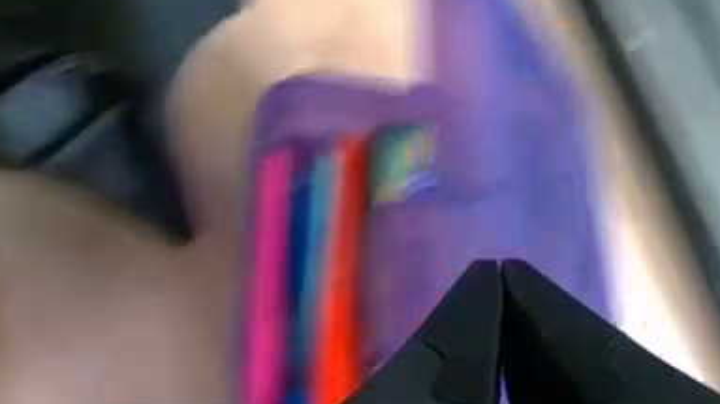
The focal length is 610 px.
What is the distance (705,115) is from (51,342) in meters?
1.736

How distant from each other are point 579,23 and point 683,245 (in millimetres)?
147

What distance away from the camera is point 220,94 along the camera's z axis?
284 mm

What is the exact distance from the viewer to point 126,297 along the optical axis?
0.813 feet

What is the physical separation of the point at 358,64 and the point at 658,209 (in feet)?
0.608

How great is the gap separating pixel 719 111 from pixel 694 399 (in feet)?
6.055

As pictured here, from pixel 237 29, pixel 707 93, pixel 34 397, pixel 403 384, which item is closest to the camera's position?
pixel 403 384

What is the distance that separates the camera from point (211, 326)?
0.251 metres

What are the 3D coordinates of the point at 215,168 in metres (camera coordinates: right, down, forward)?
(-0.061, -0.015, 0.273)

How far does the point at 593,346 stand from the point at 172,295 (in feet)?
0.685

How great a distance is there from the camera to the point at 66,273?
0.806ft

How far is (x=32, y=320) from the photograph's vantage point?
238 mm

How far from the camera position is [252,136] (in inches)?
11.09

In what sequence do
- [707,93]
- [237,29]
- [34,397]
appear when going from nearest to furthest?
[34,397] < [237,29] < [707,93]

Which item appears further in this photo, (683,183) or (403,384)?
(683,183)

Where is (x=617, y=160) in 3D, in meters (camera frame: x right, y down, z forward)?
(0.146, -0.023, 0.329)

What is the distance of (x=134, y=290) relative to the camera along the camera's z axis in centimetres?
24.9

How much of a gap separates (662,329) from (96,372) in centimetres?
25.8

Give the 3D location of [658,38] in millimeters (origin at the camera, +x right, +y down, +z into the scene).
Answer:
(853, -467, 1620)

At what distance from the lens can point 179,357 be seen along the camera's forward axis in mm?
245

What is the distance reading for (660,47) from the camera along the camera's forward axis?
1.611 meters

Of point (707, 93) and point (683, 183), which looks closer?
point (683, 183)
